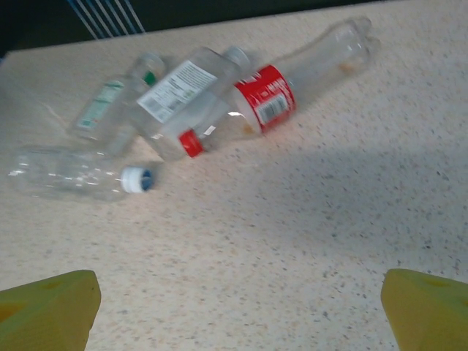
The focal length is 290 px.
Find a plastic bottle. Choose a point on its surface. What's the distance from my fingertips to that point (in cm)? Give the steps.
Where the fingertips would meet: at (239, 284), depth ~ 9.3 cm
Plastic bottle: at (195, 84), depth ~ 33.7 cm
Ahead = object depth - fingertip depth = 33.7 - 9.3 = 24.4 cm
Right of the fingertips ~ -4.8 cm
Down from the fingertips ~ -14.5 cm
Straight-line distance = sqrt(ahead**2 + right**2 + down**2) = sqrt(24.4**2 + (-4.8)**2 + (-14.5)**2) = 28.8 cm
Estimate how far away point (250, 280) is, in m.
0.261
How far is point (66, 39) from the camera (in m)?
0.578
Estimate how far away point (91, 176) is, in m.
0.365
